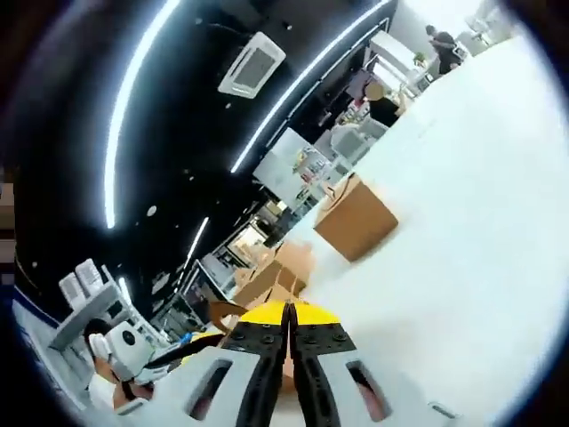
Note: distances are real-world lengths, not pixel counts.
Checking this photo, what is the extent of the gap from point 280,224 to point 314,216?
4.500 meters

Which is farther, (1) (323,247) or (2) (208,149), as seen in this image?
(2) (208,149)

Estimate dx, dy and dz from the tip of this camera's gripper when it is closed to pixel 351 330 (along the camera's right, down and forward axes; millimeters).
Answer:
(52, 61, 27)

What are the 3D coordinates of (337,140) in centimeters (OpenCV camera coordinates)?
(70.3, -107.4, 251.3)

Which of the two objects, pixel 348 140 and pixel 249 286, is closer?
pixel 249 286

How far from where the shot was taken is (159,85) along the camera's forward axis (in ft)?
4.131

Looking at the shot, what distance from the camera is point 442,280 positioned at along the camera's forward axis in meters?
0.105

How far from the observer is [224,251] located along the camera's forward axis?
17.072 ft

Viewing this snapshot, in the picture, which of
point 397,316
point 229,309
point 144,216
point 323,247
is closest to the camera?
point 397,316

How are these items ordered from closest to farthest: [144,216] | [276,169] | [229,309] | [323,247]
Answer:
[229,309] → [323,247] → [144,216] → [276,169]

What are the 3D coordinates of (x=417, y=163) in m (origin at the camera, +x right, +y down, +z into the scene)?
(0.249, -0.100, 0.292)

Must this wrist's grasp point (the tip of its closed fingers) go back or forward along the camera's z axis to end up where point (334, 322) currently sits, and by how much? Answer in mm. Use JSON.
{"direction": "back", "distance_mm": 48}

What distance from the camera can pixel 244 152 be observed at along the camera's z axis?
163.05 inches

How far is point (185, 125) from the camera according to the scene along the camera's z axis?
2.091m

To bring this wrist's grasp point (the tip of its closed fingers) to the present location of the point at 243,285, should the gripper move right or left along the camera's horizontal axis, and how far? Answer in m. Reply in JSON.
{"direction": "left", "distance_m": 0.117}

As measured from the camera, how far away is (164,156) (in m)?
2.175

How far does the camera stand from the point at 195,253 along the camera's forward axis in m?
4.940

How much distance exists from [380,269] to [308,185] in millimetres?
3692

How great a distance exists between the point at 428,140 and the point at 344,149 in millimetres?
2421

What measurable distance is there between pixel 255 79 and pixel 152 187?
2.264 m

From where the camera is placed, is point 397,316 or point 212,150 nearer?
point 397,316

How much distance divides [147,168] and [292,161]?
304.6cm

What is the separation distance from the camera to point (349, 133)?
2399mm

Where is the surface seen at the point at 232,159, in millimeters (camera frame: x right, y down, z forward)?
(-1265, -1240, 3948)

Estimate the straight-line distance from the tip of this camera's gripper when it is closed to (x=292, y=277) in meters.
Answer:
0.223

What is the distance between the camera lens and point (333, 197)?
0.888 feet

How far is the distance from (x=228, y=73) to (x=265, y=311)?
7.954ft
